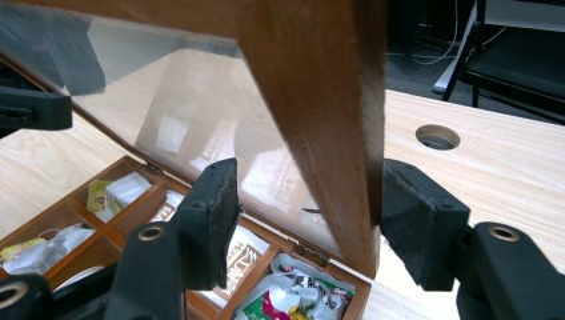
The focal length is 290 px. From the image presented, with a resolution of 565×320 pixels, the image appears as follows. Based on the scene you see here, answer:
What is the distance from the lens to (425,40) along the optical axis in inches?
74.56

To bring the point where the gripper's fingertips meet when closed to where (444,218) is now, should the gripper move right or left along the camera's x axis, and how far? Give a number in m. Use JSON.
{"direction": "right", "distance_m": 0.029}

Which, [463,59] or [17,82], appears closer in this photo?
[17,82]

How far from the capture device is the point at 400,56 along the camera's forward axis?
182.9 cm

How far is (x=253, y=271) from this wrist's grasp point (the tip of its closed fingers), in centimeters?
10.8

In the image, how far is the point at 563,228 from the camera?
25.0 cm

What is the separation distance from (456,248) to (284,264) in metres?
0.15

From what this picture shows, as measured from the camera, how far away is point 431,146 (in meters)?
0.35

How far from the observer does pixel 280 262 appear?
20.1cm

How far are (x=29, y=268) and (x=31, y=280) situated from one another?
0.698ft

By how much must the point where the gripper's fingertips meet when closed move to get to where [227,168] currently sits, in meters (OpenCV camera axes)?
(-0.026, -0.004, -0.022)

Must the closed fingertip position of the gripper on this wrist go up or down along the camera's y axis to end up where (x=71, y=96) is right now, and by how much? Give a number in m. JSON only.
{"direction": "up", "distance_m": 0.048}

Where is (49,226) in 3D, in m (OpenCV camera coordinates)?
(-0.201, 0.058, 0.249)

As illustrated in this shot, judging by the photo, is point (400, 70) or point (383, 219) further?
point (400, 70)

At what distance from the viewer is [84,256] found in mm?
217

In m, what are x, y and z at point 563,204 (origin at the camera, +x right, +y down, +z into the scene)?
(0.261, 0.042, 0.267)

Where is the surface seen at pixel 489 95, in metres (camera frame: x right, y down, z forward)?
(0.820, -0.253, 1.134)

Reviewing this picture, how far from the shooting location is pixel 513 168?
30.4 cm

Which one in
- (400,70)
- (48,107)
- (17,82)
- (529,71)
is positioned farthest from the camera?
(400,70)

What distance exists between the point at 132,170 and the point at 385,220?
0.27m

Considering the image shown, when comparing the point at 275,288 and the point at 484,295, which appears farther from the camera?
the point at 275,288

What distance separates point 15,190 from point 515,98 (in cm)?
113.0

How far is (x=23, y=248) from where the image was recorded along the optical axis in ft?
0.75

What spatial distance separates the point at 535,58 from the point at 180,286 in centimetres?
117.8

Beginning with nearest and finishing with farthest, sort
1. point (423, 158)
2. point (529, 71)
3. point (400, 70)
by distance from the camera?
point (423, 158), point (529, 71), point (400, 70)

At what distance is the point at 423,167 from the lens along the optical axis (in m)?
0.32

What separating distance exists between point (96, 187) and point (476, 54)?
110.7 centimetres
